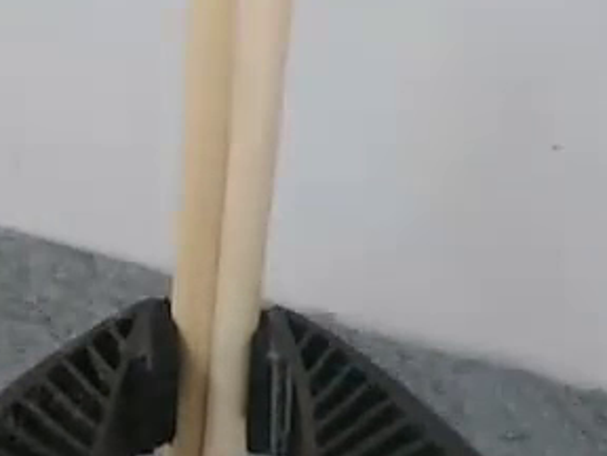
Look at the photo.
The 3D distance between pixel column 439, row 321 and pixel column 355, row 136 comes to 0.121 metres.
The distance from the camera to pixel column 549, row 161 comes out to 0.422 metres.
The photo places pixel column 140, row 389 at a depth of 0.116 metres.
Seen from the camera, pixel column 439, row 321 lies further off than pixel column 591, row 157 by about 0.079 metres.
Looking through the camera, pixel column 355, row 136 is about 0.429 metres away.
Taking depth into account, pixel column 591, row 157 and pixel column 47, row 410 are 0.352 metres apart.
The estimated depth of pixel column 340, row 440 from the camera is 0.100 metres.
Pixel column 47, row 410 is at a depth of 0.104 metres.
